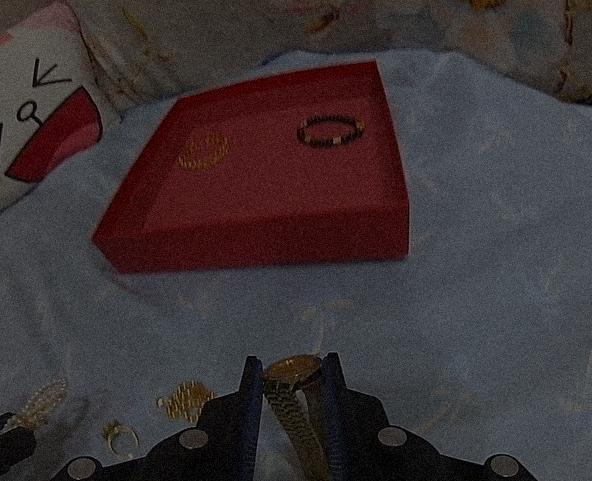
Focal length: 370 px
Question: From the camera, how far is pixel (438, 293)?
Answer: 22.7 centimetres.

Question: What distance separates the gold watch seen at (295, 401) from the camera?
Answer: 11.2 centimetres.

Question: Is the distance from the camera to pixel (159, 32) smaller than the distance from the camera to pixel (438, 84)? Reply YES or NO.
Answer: NO.

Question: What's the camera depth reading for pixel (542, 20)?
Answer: 28.1 centimetres.

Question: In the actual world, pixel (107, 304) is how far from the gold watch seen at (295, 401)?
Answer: 22.5 centimetres.

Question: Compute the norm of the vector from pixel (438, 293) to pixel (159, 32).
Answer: 52.3 centimetres.

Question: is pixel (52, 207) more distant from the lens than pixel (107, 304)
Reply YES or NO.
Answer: YES.

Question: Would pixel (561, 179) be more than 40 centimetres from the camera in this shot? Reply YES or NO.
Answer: NO.

